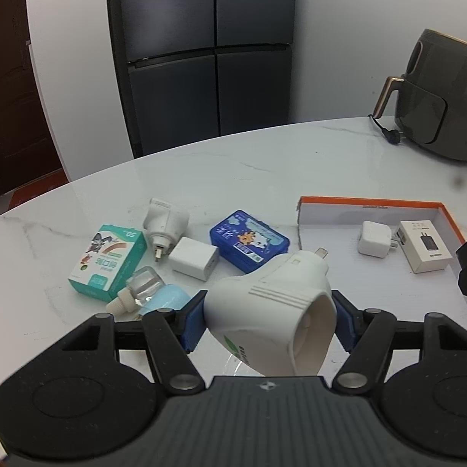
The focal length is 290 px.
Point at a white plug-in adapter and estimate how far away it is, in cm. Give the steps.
Location: (166, 222)
Edges: (154, 257), (171, 204)
Size in the image = sqrt((171 - 154)^2 + (257 - 204)^2) = 56 px
Real size ≈ 7.0 cm
Depth = focal length * real size / size in the image = 290 * 7.0 / 56 = 36.2 cm
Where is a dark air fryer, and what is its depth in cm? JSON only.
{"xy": [447, 90], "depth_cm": 47.3}
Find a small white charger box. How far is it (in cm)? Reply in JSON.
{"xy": [426, 253], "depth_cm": 33.7}
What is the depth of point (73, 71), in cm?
79.9
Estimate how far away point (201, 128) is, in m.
1.315
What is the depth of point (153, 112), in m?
1.130
